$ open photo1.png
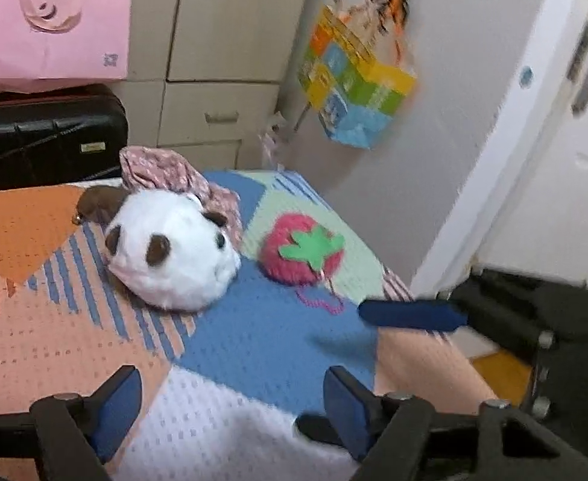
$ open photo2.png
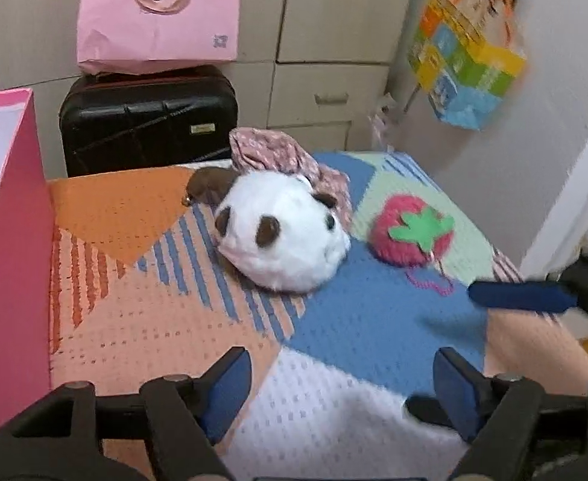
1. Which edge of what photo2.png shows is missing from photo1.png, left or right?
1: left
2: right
1
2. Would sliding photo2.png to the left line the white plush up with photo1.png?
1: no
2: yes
2
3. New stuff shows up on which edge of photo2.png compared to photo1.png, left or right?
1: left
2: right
1
